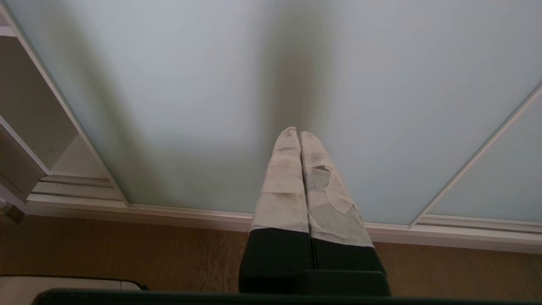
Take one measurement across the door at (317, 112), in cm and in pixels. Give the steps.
Physical size ≈ 82.4 cm
Edges: (73, 112), (510, 112)
Apparent size = 510 - 73 = 437 px
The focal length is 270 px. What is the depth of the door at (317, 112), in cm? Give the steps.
Distance = focal length × physical size / apparent size = 270 × 82.4 / 437 = 50.9 cm
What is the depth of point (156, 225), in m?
0.851
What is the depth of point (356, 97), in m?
0.479
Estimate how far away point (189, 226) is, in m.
0.855
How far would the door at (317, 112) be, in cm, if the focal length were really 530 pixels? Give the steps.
Distance = focal length × physical size / apparent size = 530 × 82.4 / 437 = 99.9 cm
